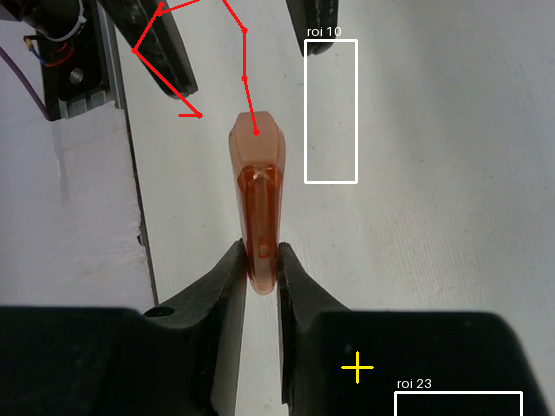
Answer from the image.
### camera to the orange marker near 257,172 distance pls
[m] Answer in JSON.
{"result_m": 0.083}

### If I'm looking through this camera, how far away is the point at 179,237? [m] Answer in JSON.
{"result_m": 0.364}

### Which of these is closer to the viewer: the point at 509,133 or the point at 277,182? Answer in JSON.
{"result": "point at 277,182"}

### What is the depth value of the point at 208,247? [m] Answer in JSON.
{"result_m": 0.354}

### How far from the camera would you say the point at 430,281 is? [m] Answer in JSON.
{"result_m": 0.296}

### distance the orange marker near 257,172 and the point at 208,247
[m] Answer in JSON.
{"result_m": 0.283}

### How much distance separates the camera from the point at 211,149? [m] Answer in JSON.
{"result_m": 0.363}

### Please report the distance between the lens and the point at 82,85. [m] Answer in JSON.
{"result_m": 0.411}

